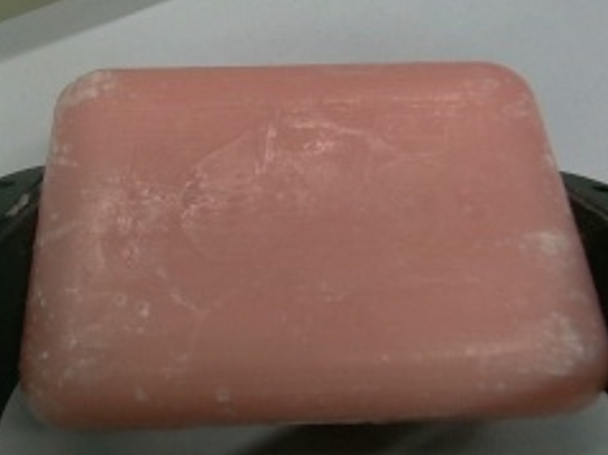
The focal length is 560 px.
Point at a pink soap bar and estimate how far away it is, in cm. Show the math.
Pixel: (310, 264)
Edge pixels: (36, 250), (578, 238)
Size in pixels = √((578 - 36)² + (250 - 238)²) = 542 px
Physical size ≈ 6.9 cm
Depth = focal length · physical size / size in pixels = 560 · 6.9 / 542 = 7.1 cm
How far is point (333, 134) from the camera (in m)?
0.08
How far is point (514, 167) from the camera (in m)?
0.07
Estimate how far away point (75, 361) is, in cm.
6.3
